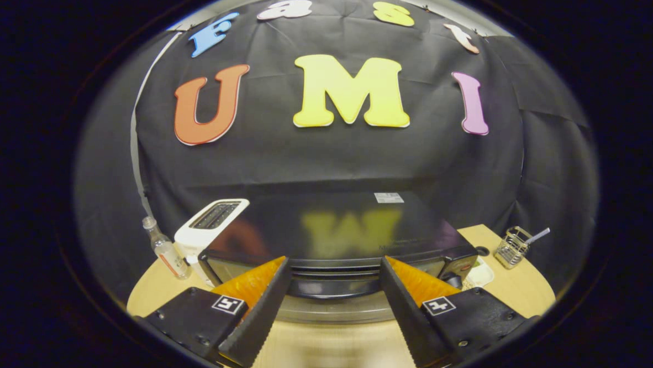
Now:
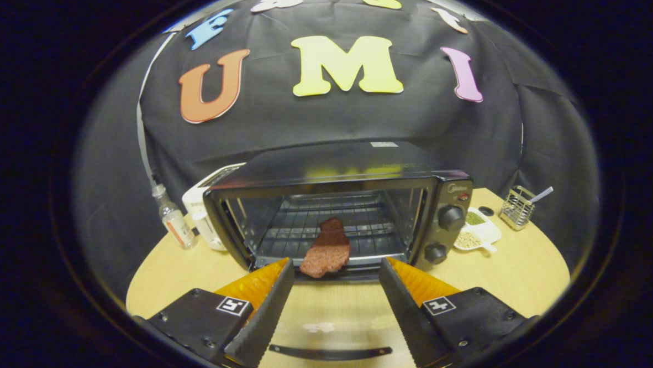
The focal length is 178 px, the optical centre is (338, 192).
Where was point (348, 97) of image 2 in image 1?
[351, 130]
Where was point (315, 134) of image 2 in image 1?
[314, 171]
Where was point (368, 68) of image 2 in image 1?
[374, 98]
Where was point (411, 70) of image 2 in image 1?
[419, 100]
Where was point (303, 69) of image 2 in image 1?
[306, 95]
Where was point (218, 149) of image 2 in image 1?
[212, 176]
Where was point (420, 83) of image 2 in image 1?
[427, 116]
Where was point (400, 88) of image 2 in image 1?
[406, 122]
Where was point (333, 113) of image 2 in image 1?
[335, 149]
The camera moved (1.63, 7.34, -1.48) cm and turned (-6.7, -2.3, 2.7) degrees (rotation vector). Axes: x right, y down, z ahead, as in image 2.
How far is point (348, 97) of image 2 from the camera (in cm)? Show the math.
Same point in image 1: (351, 130)
Lens distortion: too large to triangulate
Depth ≈ 46.8 cm
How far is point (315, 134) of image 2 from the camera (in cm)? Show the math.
Same point in image 1: (314, 171)
Lens distortion: too large to triangulate
Depth ≈ 50.5 cm
